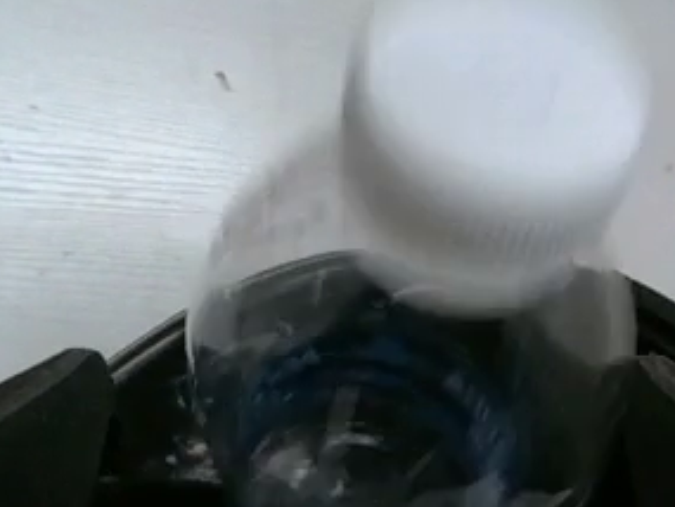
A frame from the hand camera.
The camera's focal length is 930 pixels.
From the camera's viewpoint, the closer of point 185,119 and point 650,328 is point 650,328.
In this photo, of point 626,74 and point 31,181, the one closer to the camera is point 31,181.
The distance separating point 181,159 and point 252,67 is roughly 2.4 inches.
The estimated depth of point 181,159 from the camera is 17.8 inches.
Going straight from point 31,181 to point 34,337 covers 2.8 inches.
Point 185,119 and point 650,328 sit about 11.8 inches from each other.
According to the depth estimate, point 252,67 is 18.5 inches from the camera.
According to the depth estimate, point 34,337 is 16.7 inches from the camera.
